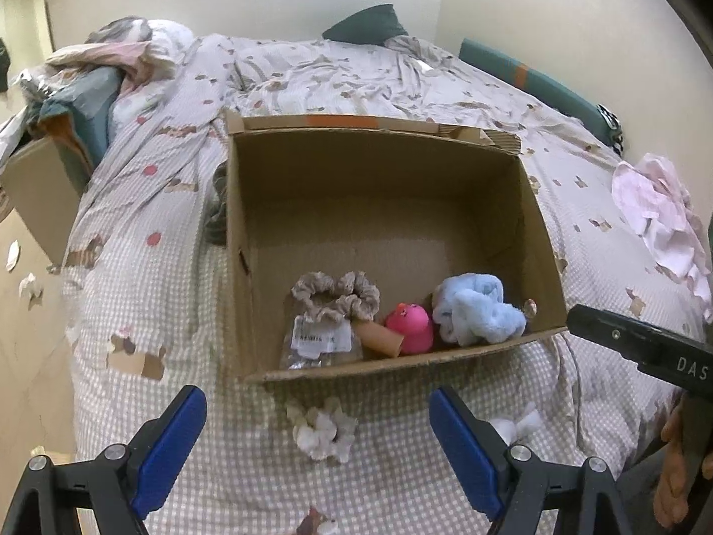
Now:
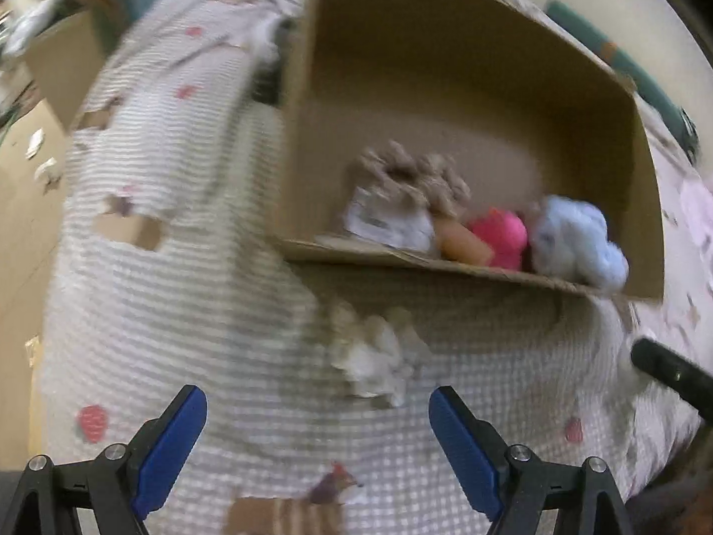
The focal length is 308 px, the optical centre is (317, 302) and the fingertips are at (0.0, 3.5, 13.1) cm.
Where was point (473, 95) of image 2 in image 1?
[378, 204]
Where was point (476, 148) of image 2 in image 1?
[386, 251]
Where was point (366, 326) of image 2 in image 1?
[308, 414]
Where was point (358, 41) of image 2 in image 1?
[277, 188]
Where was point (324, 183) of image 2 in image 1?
[270, 315]
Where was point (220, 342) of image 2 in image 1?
[216, 439]
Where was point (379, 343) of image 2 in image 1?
[316, 424]
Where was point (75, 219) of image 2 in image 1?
[85, 352]
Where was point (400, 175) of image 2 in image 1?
[324, 295]
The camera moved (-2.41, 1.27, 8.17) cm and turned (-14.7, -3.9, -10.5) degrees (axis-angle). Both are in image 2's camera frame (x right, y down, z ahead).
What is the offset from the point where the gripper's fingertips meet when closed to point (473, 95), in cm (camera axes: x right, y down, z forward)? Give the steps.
Same point in image 1: (378, 204)
Lens distortion: too large to triangulate
Depth: about 20.0 cm
Right of the camera: about 13.7 cm
Down from the camera: about -18.3 cm
From the fingertips = (right, down, depth) - fingertips = (13.7, -18.3, 20.0) - (0.0, 3.5, 13.1) = (13.7, -21.8, 6.9) cm
Between the fingers? no
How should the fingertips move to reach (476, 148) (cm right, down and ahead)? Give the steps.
Same point in image 1: (386, 251)
Lens distortion: too large to triangulate
Depth: about 20.3 cm
Right of the camera: about 12.9 cm
Down from the camera: about -12.5 cm
From the fingertips = (right, down, depth) - fingertips = (12.9, -12.5, 20.3) - (0.0, 3.5, 13.1) = (12.9, -16.0, 7.2) cm
Between the fingers? no
